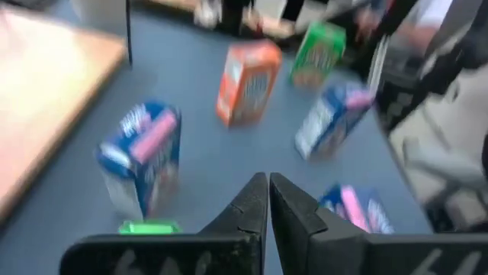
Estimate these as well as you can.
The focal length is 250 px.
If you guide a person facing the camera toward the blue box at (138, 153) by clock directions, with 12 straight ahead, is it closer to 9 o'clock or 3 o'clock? 3 o'clock
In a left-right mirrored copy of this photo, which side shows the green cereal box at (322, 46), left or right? left
